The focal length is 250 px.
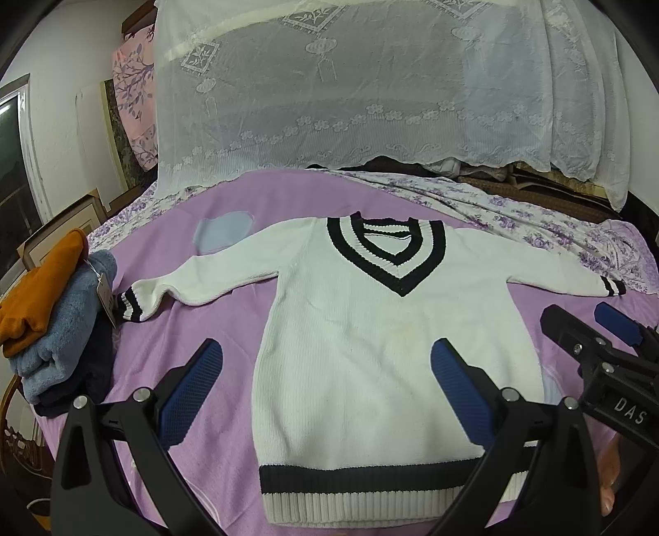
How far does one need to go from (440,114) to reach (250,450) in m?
0.847

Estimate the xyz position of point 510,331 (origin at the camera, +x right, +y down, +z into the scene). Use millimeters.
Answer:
(235, 76, 255)

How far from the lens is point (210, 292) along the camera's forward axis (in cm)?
35.3

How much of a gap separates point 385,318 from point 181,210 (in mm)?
664

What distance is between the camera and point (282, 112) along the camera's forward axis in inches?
28.29

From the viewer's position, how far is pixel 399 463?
0.165 metres

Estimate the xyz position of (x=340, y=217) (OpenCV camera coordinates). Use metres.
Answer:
(0.028, -0.109, 0.502)

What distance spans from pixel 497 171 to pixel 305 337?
2.450ft

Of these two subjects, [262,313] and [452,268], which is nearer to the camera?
[262,313]

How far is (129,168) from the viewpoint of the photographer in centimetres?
119.7

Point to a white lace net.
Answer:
(370, 95)

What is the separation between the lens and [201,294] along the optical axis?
1.149ft

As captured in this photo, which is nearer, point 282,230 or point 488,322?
point 488,322

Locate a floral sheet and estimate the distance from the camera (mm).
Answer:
(535, 217), 439 mm

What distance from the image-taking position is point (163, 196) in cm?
81.2

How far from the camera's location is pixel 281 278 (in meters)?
0.350

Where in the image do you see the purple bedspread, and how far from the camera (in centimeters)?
(174,342), 28.0 centimeters

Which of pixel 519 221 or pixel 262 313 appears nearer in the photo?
pixel 262 313

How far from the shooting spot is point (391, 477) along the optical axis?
15.2 cm

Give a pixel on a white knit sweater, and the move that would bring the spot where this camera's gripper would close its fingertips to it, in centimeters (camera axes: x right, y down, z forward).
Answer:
(370, 350), offset (4.9, 5.1, 13.4)

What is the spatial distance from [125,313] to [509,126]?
100.3 cm
